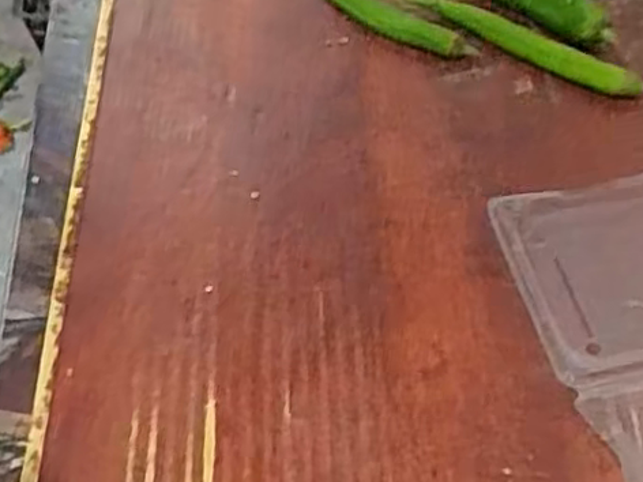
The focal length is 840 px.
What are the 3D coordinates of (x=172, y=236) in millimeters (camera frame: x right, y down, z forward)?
(-79, -2, 455)

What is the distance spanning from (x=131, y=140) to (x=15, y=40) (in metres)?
1.34

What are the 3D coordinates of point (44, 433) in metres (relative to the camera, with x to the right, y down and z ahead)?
(-0.125, 0.088, 0.392)

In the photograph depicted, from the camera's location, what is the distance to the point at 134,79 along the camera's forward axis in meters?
0.53

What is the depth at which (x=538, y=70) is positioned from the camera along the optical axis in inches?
20.09

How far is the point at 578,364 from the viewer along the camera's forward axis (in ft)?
1.20

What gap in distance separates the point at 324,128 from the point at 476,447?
21.3 centimetres

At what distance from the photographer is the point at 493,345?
39.7 centimetres

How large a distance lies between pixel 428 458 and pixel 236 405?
0.09 meters

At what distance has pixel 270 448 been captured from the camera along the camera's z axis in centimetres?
37.2

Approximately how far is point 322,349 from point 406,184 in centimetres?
11.4

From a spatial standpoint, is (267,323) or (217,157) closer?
(267,323)

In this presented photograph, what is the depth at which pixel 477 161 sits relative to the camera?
468mm

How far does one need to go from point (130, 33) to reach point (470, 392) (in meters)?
0.33

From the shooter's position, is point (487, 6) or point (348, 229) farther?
point (487, 6)

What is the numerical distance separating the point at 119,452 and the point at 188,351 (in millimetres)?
57

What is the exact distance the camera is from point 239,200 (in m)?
0.46

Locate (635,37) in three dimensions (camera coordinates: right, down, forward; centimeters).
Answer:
(20.0, -13.0, 52.3)

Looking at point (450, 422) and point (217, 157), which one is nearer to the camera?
point (450, 422)

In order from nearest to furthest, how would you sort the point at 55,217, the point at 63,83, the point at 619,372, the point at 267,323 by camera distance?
the point at 619,372 < the point at 267,323 < the point at 55,217 < the point at 63,83

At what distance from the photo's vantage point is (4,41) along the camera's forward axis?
170.6 cm

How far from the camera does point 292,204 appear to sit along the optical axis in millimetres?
460

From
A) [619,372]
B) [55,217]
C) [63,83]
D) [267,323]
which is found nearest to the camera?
[619,372]
